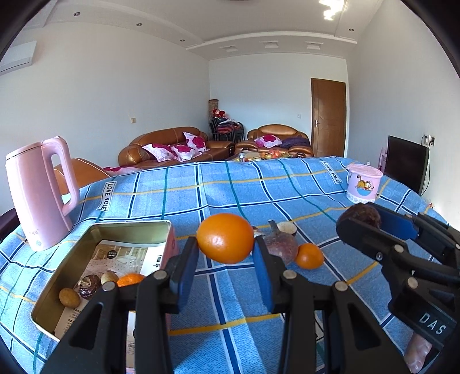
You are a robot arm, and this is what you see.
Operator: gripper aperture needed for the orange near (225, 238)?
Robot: around 0.038 m
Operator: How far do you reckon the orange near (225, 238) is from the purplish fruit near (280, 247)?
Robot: around 0.108 m
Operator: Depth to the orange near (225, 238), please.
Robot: around 0.106 m
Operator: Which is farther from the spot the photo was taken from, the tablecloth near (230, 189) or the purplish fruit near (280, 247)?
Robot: the tablecloth
